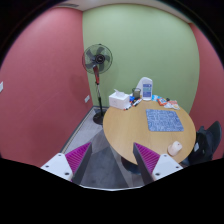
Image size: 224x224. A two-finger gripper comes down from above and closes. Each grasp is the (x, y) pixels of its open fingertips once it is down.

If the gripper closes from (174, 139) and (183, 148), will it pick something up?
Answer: No

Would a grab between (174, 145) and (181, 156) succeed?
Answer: No

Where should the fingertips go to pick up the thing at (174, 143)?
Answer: [[169, 144], [179, 153]]

